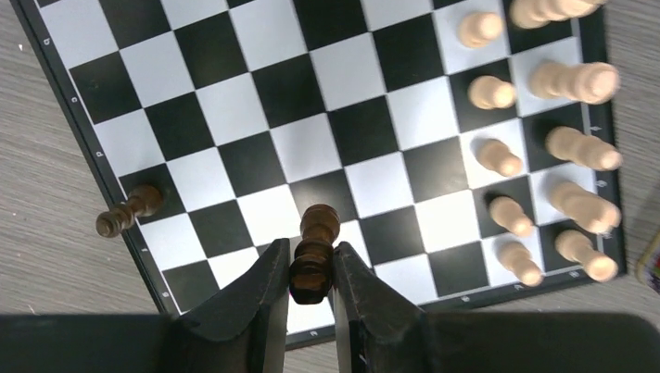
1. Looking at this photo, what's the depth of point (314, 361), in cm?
28 cm
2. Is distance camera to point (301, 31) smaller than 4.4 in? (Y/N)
N
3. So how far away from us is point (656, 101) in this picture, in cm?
22 cm
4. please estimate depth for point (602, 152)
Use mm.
176 mm
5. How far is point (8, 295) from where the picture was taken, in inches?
11 in
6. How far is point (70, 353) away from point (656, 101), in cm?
28 cm
